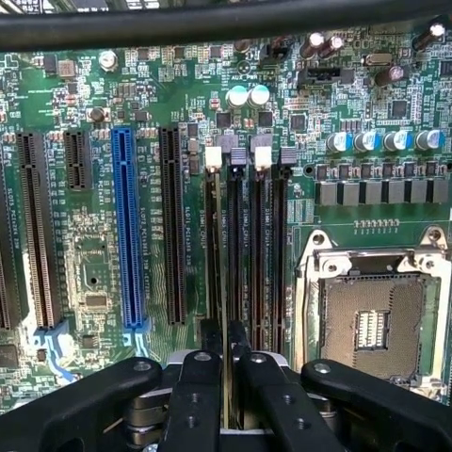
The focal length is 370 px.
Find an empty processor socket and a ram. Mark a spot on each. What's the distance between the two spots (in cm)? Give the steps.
Empty processor socket: pixel (372, 325), depth: about 18.3 cm
Ram: pixel (225, 282), depth: about 17.8 cm
Gap in the image plane: about 7.7 cm
Depth gap = 18.3 - 17.8 = 0.5 cm
Total distance = sqrt(gap in the image plane^2 + depth gap^2) = sqrt(7.7^2 + 0.5^2) = 7.7 cm
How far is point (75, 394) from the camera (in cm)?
8.9
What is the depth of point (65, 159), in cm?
16.8
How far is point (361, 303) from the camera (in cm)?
18.0
